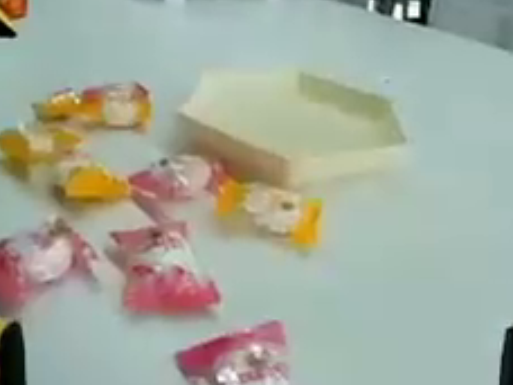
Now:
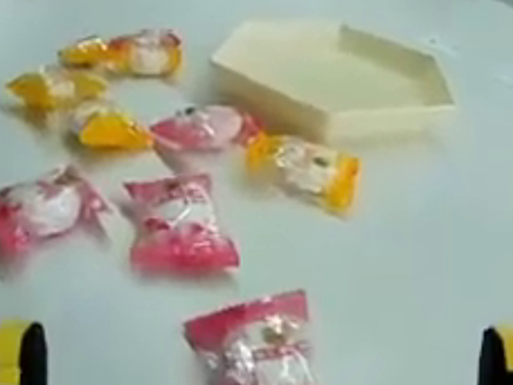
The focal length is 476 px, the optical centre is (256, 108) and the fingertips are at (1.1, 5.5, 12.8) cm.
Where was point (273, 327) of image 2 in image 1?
[254, 353]
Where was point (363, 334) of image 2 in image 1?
[335, 356]
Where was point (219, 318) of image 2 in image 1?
[206, 348]
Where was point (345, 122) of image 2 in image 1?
[307, 167]
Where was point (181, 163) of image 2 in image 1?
[159, 211]
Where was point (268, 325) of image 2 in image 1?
[250, 352]
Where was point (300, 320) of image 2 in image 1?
[278, 347]
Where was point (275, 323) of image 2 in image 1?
[256, 350]
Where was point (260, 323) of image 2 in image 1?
[243, 350]
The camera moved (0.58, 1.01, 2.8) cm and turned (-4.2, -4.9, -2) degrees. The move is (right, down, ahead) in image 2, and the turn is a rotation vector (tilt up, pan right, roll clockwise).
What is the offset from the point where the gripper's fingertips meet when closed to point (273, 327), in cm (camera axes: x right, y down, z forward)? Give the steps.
Same point in image 1: (254, 353)
Lens distortion: too large to triangulate
Depth by eye: about 16.6 cm
Right of the camera: about 0.6 cm
Down from the camera: about 8.3 cm
From the fingertips = (right, down, depth) - fingertips = (0.6, 8.3, 16.6) - (1.1, 5.5, 12.8) = (-0.5, 2.8, 3.8) cm
Between the fingers? no
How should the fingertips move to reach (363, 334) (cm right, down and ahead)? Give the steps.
Same point in image 1: (335, 356)
Lens distortion: too large to triangulate
Depth by eye: about 18.4 cm
Right of the camera: about 4.6 cm
Down from the camera: about 9.7 cm
From the fingertips = (right, down, depth) - fingertips = (4.6, 9.7, 18.4) - (1.1, 5.5, 12.8) = (3.5, 4.2, 5.6) cm
Between the fingers? no
